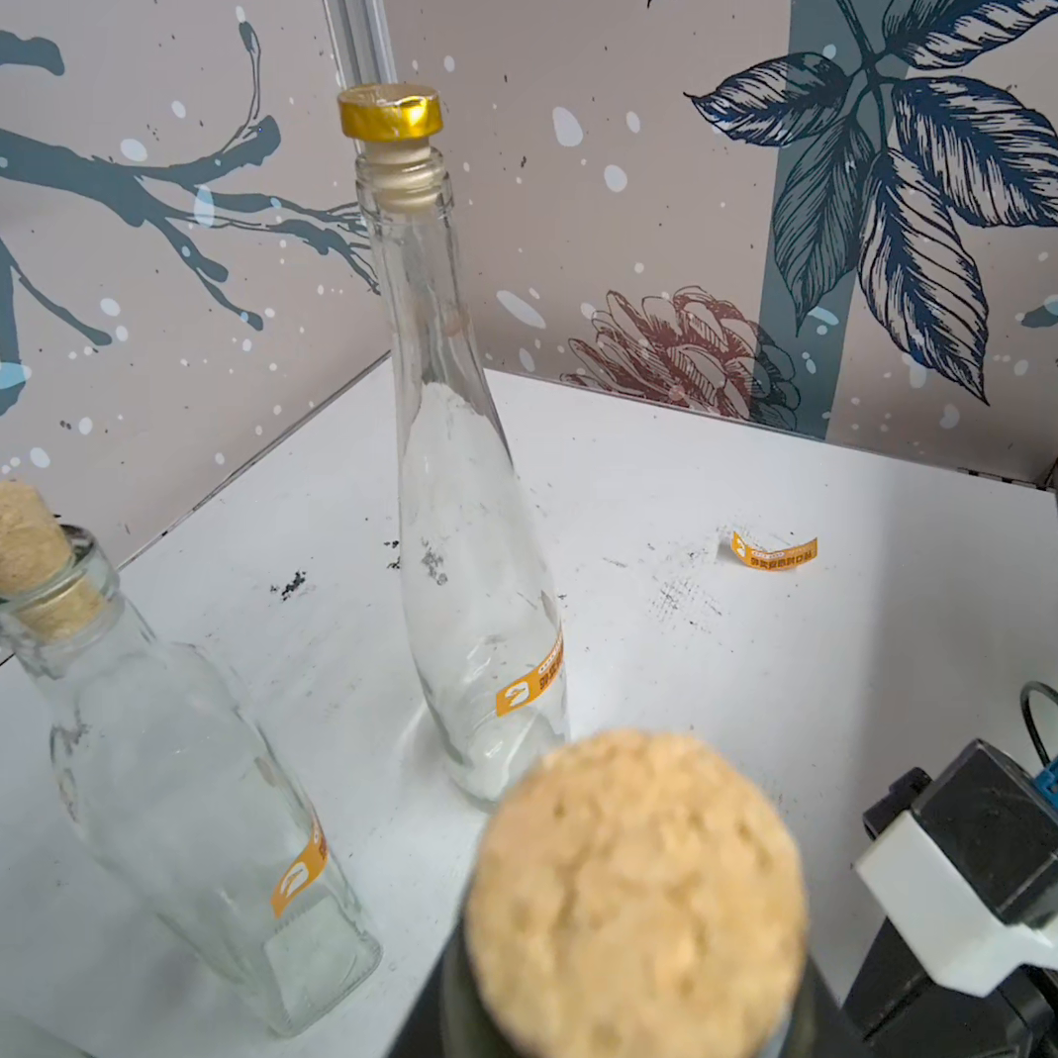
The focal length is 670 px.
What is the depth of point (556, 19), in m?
0.57
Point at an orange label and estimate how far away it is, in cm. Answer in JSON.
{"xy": [534, 683], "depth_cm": 32.4}
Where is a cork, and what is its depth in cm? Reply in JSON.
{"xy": [0, 534], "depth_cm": 15.7}
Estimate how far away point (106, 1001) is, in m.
0.32
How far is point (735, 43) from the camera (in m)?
0.53
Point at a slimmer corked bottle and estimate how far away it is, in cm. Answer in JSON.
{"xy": [184, 803], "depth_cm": 20.6}
